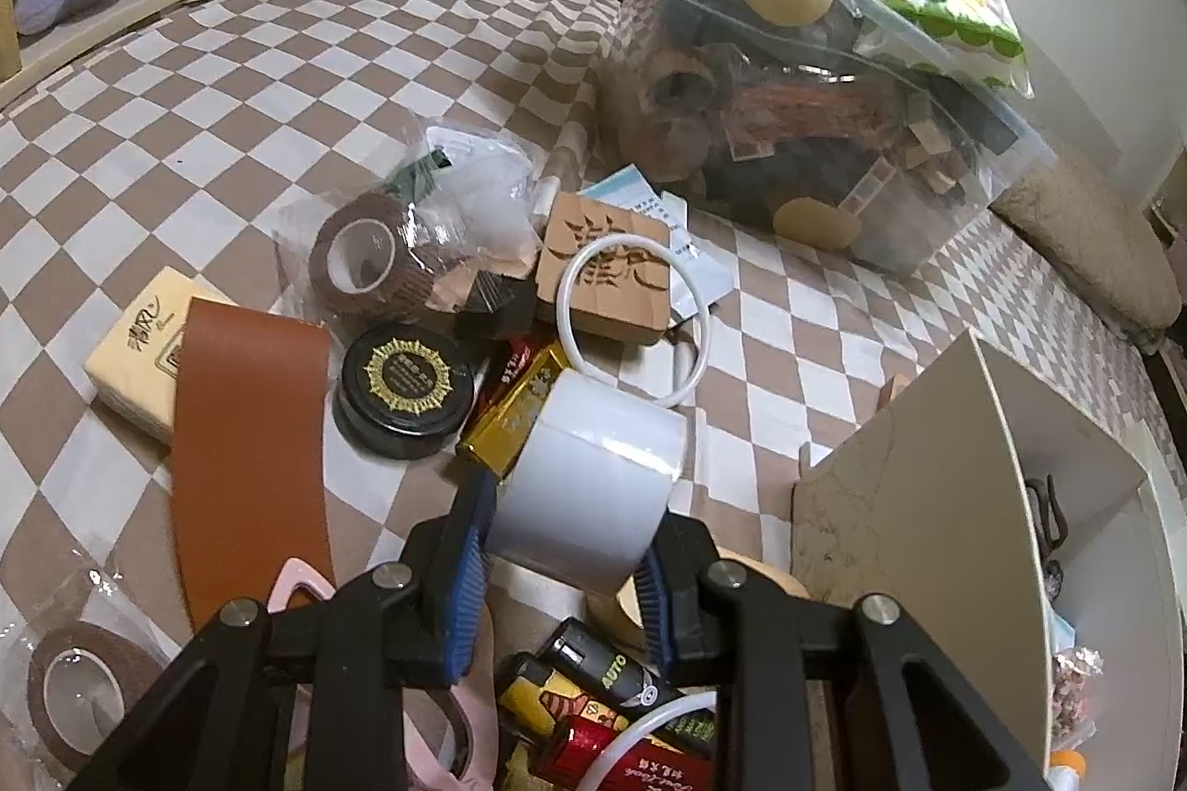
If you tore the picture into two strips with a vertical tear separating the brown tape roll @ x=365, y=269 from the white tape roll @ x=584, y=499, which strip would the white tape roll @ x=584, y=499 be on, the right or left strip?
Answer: right
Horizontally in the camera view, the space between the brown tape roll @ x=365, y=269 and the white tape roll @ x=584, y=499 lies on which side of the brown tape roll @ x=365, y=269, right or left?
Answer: right
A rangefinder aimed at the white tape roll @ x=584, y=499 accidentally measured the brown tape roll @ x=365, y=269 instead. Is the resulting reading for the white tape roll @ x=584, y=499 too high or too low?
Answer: too high
